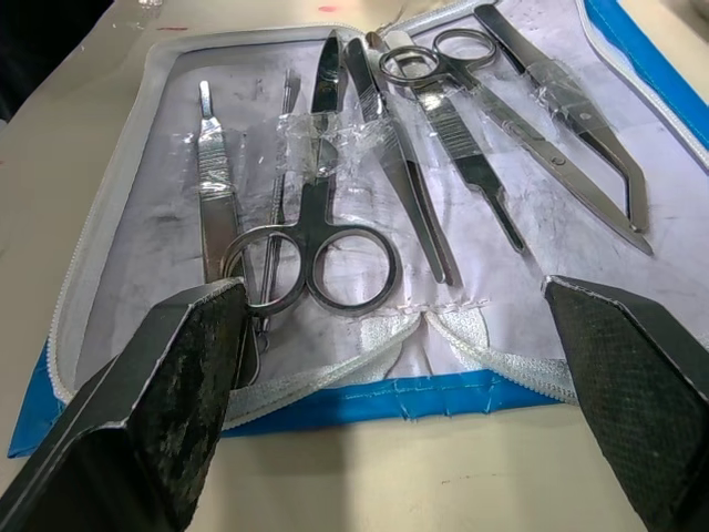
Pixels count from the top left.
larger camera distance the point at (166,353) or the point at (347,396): point at (347,396)
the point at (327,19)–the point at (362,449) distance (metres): 0.193
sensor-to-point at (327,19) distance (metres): 0.206
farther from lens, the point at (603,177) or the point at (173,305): point at (603,177)
